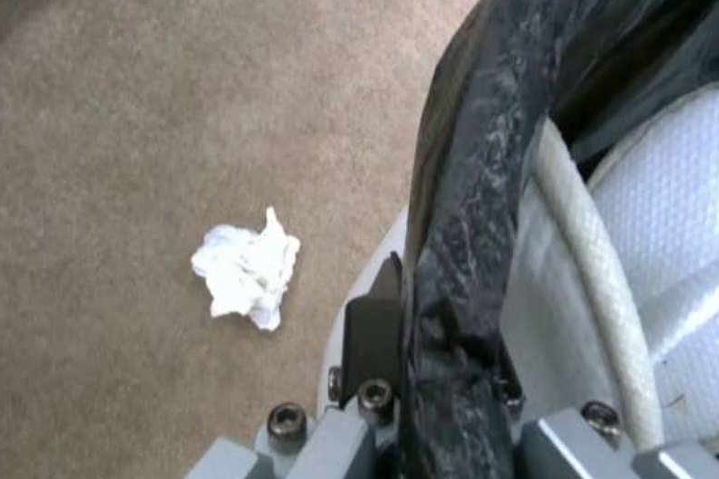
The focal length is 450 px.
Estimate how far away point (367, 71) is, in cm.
57.7
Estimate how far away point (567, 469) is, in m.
0.078
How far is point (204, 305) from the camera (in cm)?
43.5
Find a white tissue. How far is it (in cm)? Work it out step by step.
Location: (247, 265)
Edge pixels: (197, 250), (291, 275)
Size in the image = sqrt((291 - 197)^2 + (275 - 250)^2) = 97 px
Actual size ≈ 9.0 cm
Distance = focal length * actual size / size in the image = 450 * 9.0 / 97 = 41.8 cm
